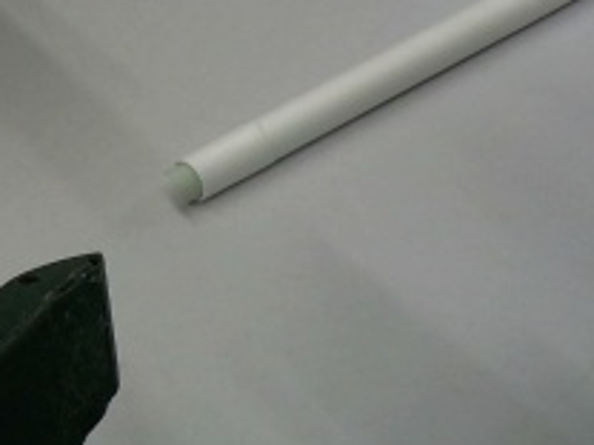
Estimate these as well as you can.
pixel (178, 375) camera depth (centimeters): 14.6
pixel (1, 389) depth (from camera) (centimeters): 6.8
pixel (404, 84) z-depth (centimeters): 17.1
